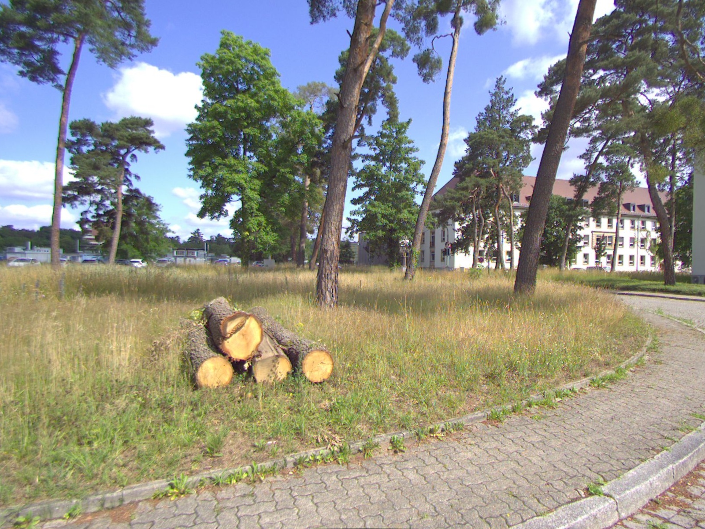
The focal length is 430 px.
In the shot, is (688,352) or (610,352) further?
(688,352)

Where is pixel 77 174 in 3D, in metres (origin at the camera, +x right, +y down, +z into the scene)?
(-21.04, -6.64, 34.17)

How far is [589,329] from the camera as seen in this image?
23.8 ft

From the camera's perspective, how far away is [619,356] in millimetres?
6094

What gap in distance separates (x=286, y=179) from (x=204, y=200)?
20.9ft

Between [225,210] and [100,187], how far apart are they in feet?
41.3

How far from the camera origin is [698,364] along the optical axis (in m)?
6.25

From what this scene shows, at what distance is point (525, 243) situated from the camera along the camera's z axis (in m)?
12.4

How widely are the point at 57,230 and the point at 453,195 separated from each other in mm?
35103

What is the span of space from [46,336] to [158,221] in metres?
64.8

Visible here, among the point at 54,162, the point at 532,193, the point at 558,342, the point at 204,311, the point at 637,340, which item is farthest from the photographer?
the point at 54,162

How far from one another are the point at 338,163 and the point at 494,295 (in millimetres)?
5390

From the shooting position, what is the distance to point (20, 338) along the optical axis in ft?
15.7

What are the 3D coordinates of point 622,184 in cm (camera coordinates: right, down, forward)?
(3753, -1061, 5891)

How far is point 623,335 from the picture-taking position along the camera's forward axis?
25.7ft

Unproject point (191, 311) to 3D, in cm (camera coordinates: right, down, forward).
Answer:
(-247, 70, 678)

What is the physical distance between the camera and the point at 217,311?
471 centimetres

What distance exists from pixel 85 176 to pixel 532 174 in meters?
35.5

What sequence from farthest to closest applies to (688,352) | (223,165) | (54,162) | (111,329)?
(223,165), (54,162), (688,352), (111,329)

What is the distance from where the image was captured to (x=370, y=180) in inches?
1463

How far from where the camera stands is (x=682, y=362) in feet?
20.9

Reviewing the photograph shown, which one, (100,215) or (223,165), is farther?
(100,215)

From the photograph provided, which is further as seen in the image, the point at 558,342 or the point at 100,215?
the point at 100,215
